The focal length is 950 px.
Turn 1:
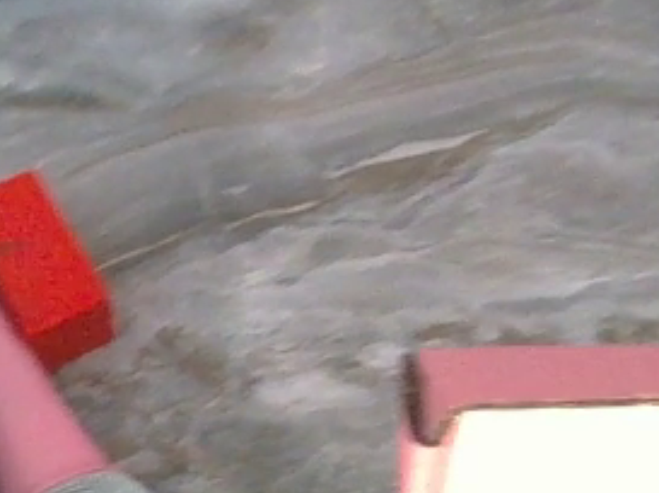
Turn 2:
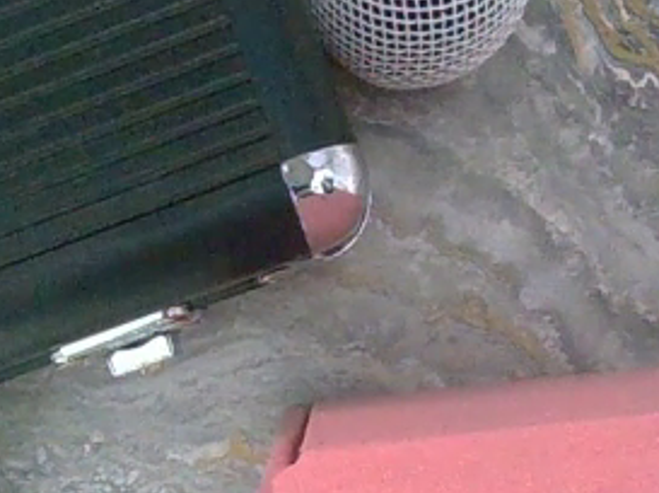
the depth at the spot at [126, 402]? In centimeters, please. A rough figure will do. 22 centimeters
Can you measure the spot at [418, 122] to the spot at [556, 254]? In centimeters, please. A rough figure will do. 5 centimeters
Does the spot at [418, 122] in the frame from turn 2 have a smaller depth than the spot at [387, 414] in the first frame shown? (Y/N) Y
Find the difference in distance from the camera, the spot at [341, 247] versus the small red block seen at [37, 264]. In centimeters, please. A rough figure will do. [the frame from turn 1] 5 centimeters
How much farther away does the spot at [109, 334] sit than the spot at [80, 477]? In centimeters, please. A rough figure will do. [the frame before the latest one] 7 centimeters
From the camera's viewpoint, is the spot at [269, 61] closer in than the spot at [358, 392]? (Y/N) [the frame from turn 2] Y
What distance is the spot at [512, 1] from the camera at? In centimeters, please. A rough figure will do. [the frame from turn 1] 44 centimeters
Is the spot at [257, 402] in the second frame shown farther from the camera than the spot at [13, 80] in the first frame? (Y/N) N
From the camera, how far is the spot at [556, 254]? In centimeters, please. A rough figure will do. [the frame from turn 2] 23 centimeters
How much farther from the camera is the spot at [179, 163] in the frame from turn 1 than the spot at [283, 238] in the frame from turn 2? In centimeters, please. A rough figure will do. 21 centimeters
